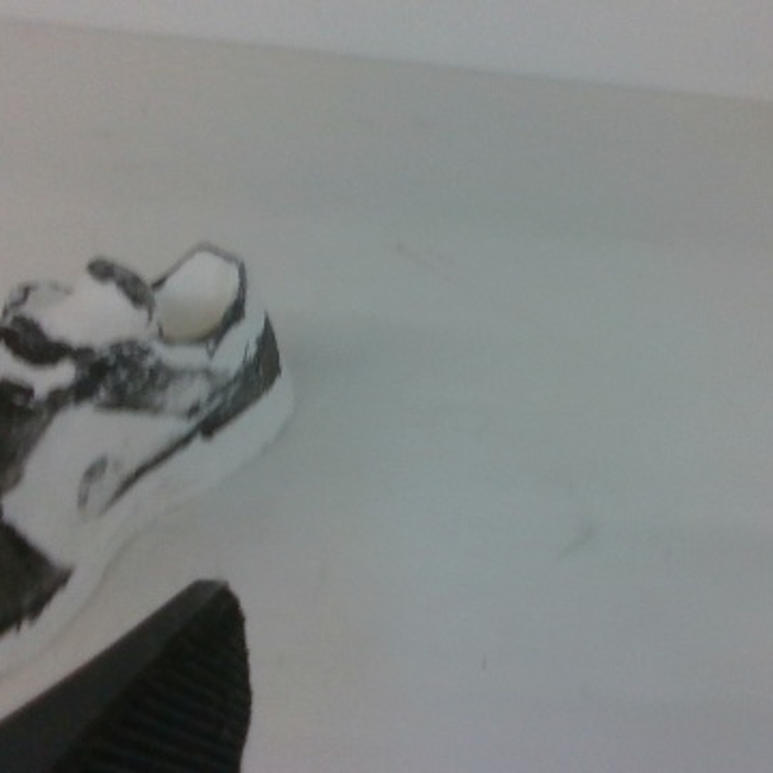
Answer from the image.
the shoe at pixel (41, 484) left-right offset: 12.5 cm to the left
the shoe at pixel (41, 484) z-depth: 25.6 cm
